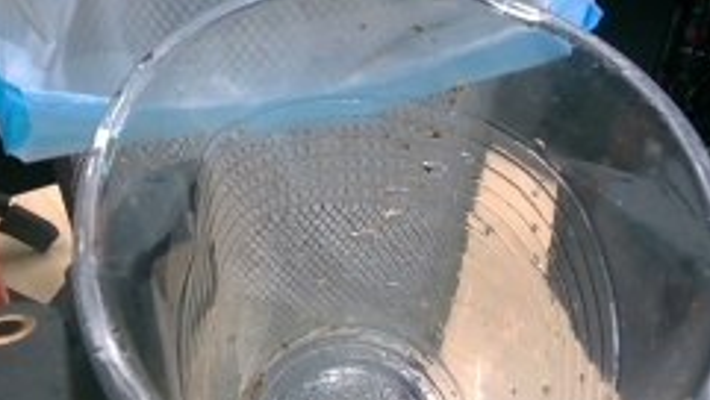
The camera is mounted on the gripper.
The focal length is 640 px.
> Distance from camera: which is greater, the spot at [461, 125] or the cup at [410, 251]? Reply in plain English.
As for the spot at [461, 125] and the cup at [410, 251], the farther away is the cup at [410, 251].
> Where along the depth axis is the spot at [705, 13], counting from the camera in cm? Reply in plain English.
As far as I can tell, the spot at [705, 13] is 188.1 cm from the camera.
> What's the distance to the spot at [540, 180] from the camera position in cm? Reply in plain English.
The scene depth at the spot at [540, 180] is 11.5 cm.
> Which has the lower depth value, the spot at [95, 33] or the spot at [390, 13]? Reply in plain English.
Of the spot at [95, 33] and the spot at [390, 13], the lower depth value goes to the spot at [390, 13].
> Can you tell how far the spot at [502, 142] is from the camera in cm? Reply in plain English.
The distance from the camera to the spot at [502, 142] comes out to 11.9 cm.
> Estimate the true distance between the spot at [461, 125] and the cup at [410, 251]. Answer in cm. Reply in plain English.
The distance of the spot at [461, 125] from the cup at [410, 251] is about 4.0 cm.
